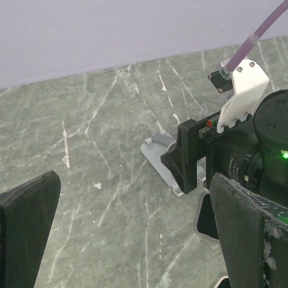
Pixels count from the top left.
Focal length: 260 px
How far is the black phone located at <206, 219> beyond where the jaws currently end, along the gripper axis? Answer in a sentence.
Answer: For the fingertips to be even with the black phone located at <206, 219>, the arm must advance 3.6 inches.
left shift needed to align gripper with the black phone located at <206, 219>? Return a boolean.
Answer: false
